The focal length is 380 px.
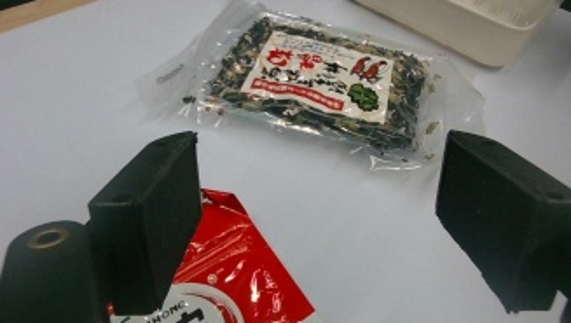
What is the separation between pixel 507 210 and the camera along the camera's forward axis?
3.08 inches

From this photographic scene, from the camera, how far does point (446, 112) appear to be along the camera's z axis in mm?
316

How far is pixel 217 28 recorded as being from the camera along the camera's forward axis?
37.0cm

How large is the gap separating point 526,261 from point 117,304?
0.276 ft

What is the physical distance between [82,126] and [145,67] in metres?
0.084

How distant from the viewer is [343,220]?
25.5 cm

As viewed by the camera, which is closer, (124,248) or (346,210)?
(124,248)

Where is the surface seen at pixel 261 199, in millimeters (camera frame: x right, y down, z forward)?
(-17, 27, 261)

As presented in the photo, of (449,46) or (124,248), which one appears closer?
(124,248)

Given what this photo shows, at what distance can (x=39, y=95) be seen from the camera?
0.310 m

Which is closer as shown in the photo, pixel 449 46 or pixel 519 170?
pixel 519 170

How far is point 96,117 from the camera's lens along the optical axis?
0.299 m

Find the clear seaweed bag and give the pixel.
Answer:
(320, 77)

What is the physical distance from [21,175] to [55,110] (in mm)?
64

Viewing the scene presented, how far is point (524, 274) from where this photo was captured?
0.075 m

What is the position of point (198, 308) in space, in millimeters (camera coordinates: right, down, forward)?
(-48, 80, 206)

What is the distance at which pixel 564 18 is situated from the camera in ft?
1.603

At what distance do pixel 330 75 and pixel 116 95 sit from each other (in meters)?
0.181
